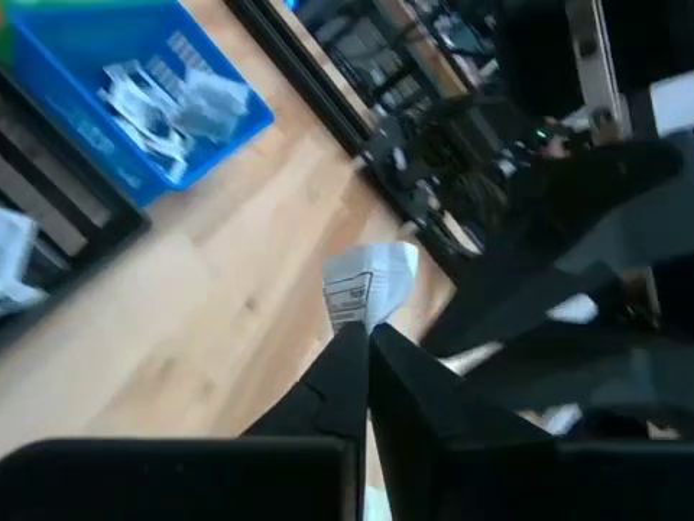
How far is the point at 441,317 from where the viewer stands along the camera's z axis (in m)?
0.125

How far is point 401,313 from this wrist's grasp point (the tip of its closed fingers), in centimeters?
38.5

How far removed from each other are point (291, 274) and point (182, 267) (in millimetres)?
103

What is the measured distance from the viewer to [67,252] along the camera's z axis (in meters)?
0.225

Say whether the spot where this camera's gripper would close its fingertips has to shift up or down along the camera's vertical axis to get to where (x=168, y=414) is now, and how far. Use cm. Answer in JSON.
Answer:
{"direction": "down", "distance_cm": 5.9}

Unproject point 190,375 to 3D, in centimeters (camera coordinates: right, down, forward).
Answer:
(-8.8, 6.4, 25.8)

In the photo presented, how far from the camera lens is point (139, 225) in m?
0.214

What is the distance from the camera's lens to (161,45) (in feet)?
1.121

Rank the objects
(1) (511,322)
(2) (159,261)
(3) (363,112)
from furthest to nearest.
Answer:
1. (3) (363,112)
2. (2) (159,261)
3. (1) (511,322)

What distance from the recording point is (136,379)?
23.2 cm

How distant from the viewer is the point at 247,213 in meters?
0.371

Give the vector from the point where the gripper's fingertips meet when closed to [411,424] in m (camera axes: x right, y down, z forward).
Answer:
(0.005, 0.004, -0.040)

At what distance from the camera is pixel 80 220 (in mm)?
218

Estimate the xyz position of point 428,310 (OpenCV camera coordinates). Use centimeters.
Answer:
(9.4, 5.8, 54.9)

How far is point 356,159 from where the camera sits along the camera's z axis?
0.583 meters

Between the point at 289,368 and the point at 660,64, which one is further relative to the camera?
the point at 289,368

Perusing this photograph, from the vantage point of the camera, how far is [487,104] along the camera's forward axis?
51.7 cm

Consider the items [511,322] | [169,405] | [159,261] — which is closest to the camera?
[511,322]

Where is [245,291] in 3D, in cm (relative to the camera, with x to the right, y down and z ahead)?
(-7.2, 2.2, 32.6)

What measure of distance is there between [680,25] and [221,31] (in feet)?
1.520

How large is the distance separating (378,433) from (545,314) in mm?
59

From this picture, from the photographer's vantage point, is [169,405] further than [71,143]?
Yes

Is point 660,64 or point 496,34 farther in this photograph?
point 496,34

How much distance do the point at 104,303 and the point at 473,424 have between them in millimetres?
228

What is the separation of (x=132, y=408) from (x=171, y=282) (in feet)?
0.268

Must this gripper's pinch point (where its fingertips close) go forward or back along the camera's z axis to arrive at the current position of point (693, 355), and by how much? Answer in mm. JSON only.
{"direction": "forward", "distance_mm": 19}

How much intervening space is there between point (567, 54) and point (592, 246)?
0.069 m
